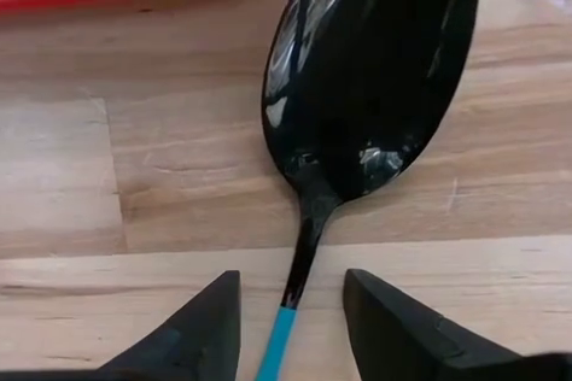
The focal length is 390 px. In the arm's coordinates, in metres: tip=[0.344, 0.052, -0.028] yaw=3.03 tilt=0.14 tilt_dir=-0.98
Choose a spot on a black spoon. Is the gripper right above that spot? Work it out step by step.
Black spoon: at (363, 44)
Spot straight below the gripper: (290, 284)
Gap right in the picture ≈ 0.012 m
Gap up in the picture ≈ 0.060 m
Picture right, in the arm's axes = (cos(yaw), sin(yaw)) = (cos(3.03), sin(3.03)) = (-0.994, 0.111)
Picture up, in the arm's axes = (-sin(yaw), cos(yaw)) = (-0.111, -0.994)
Move = gap right · picture right + gap up · picture up = 0.012 · (-0.994, 0.111) + 0.060 · (-0.111, -0.994) = (-0.019, -0.058) m
Goal = tip + move = (0.344, 0.052) + (-0.019, -0.058) = (0.325, -0.006) m
Distance to move = √((-0.019)² + (-0.058)²) = 0.061 m
Lined up (within 0.02 m)? 0.061 ≥ 0.02, so no
